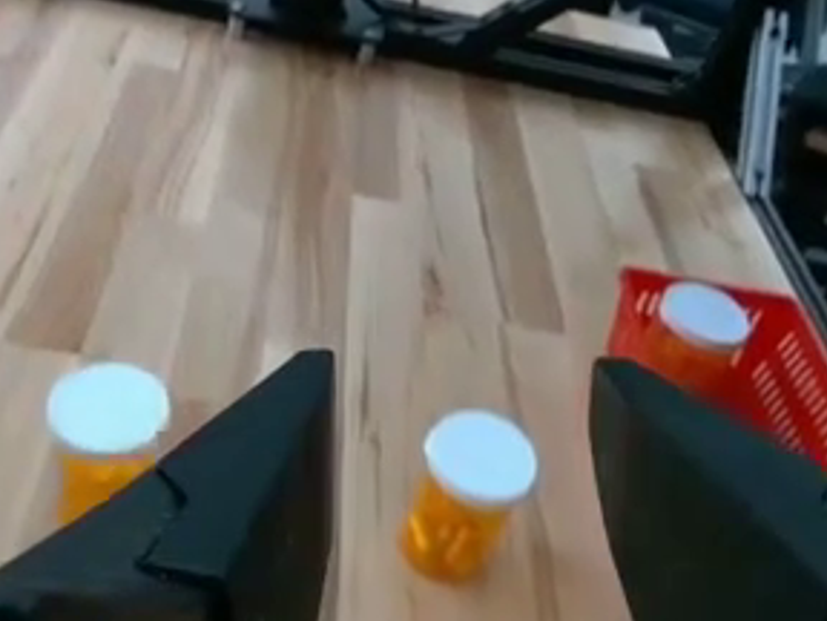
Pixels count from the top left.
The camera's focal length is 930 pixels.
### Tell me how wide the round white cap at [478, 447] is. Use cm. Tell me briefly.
Maybe 4.6 centimetres.

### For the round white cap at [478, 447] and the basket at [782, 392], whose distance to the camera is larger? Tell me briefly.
Probably the basket.

